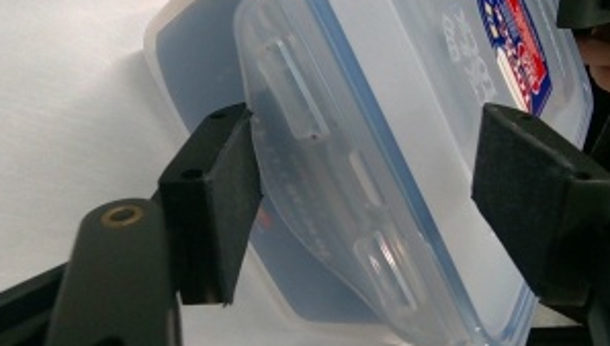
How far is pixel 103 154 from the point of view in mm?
127

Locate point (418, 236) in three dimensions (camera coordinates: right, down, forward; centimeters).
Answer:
(2.4, 1.4, 9.4)

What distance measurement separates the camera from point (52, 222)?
115 mm

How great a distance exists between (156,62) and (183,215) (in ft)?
0.250

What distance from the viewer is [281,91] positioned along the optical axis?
0.308 feet

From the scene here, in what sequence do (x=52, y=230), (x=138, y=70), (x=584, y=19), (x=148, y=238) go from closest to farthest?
1. (x=148, y=238)
2. (x=52, y=230)
3. (x=138, y=70)
4. (x=584, y=19)

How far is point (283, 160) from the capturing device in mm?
104

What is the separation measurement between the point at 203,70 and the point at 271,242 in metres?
0.053

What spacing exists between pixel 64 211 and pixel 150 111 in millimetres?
38

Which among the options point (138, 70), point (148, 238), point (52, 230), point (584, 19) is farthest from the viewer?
point (584, 19)

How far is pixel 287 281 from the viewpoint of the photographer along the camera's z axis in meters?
0.143

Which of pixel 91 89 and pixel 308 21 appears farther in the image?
pixel 91 89

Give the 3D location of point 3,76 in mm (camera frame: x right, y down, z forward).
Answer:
(-76, -24, 116)

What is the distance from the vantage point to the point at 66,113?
12.4 cm

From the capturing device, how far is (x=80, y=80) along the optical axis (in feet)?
0.420

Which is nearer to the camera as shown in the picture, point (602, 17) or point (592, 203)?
point (592, 203)

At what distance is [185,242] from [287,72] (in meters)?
0.039

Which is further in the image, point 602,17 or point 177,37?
point 602,17

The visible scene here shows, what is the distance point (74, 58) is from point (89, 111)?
16mm

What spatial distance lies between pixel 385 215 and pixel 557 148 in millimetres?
37

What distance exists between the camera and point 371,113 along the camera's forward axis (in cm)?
8.8

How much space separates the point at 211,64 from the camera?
113 mm

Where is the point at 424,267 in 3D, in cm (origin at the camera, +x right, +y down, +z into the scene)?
(2.7, 2.1, 9.8)
